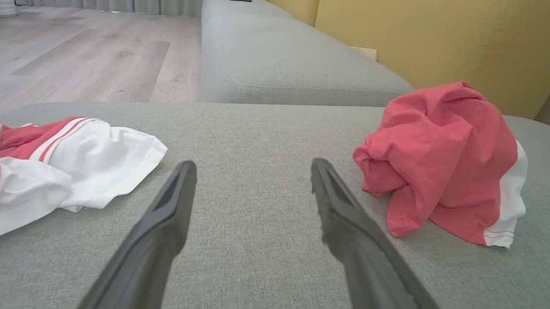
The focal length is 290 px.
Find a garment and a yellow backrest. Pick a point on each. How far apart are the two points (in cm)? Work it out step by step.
Garment: at (441, 156), depth ≈ 23.0 cm
Yellow backrest: at (476, 21), depth ≈ 68.4 cm
Offset across the image ≈ 49.5 cm
Depth offset = 68.4 - 23.0 = 45.4 cm
Straight-line distance = √(offset across the image² + depth offset²) = √(49.5² + 45.4²) = 67.2 cm
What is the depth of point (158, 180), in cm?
28.7
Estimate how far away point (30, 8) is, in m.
3.096
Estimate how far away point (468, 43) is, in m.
0.704
